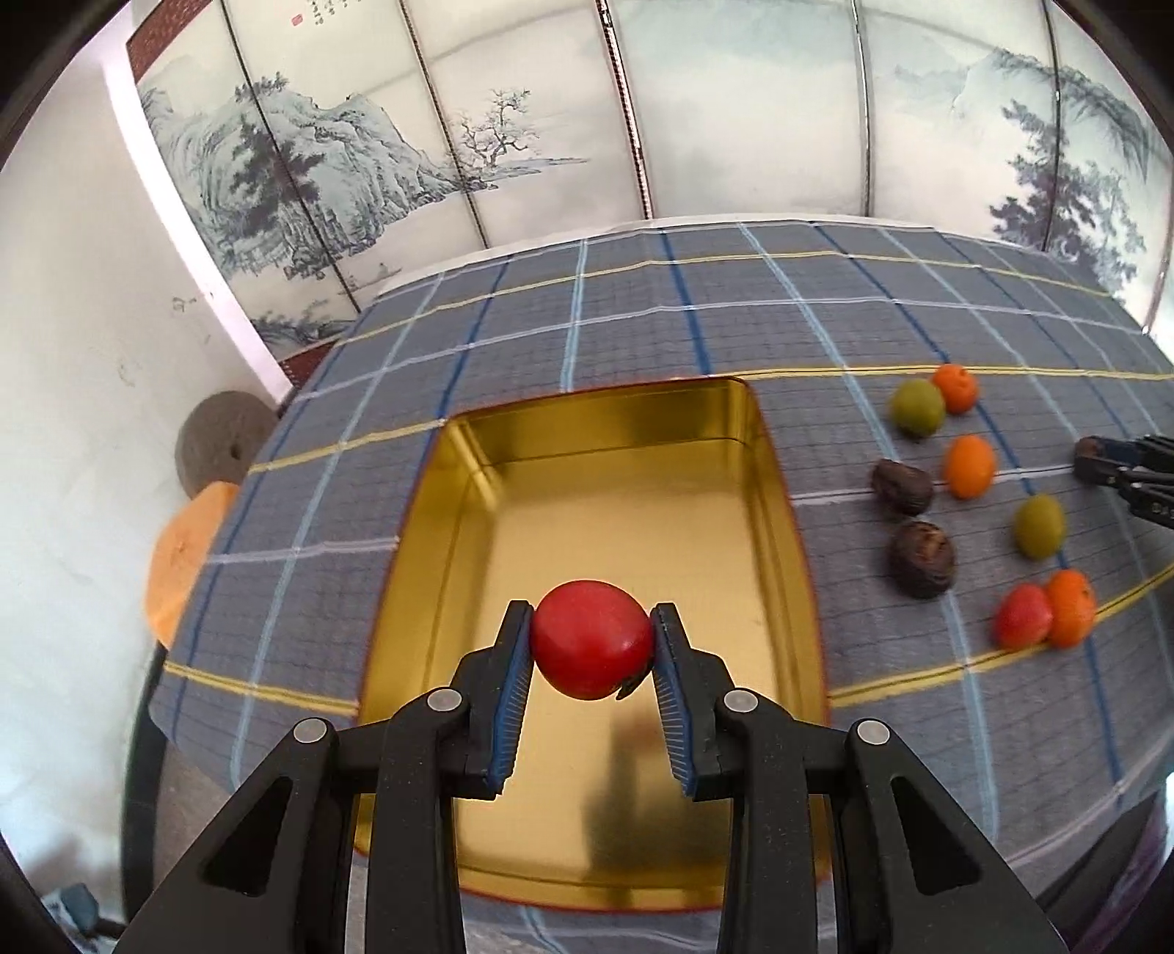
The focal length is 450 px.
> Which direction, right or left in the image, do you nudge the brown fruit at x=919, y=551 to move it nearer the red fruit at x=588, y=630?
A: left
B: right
A
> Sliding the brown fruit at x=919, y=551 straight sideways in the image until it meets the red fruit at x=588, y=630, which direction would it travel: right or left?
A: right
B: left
B
